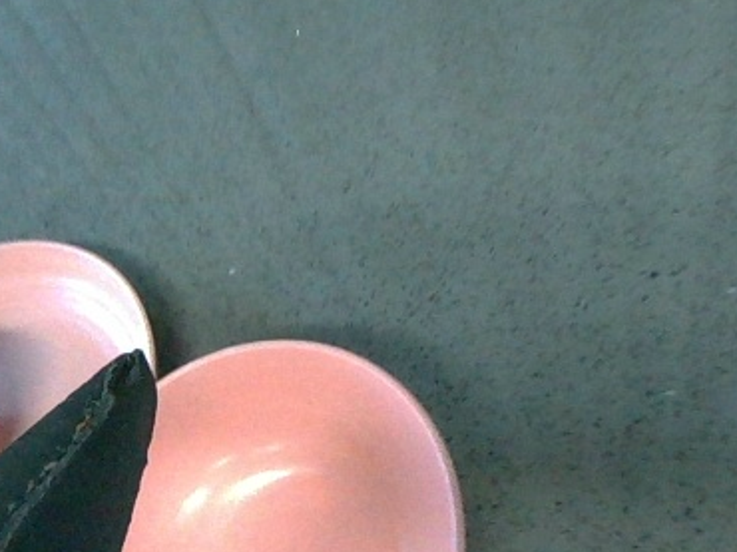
Robot, how far forward along the tool axis is the plate seen at <30, 315> from your fingertips, in centimeters? Leave out the unit. 22.6
How far must the arm move sideways so the gripper is aligned with the plate seen at <30, 315>, in centimeters? Leave out the unit. Use signs: + is right. -18.2
